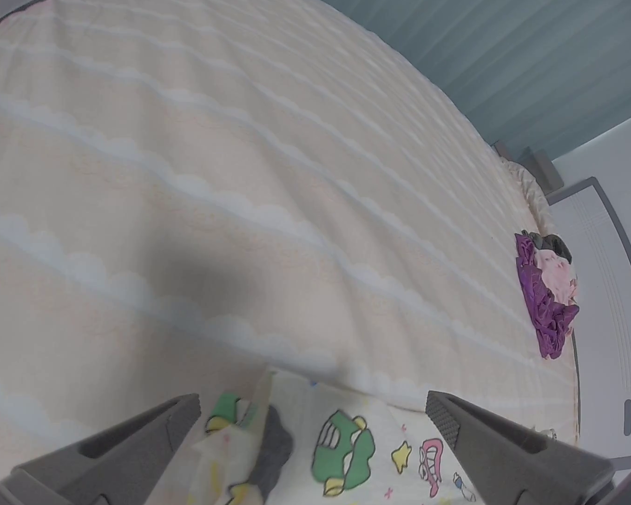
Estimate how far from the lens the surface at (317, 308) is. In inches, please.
6.0in

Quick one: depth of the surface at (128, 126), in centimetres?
13.6cm

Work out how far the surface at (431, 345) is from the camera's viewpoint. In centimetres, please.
20.2cm

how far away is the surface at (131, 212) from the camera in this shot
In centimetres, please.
11.9cm

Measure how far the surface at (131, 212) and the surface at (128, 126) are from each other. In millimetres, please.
75mm

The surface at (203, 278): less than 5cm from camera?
No

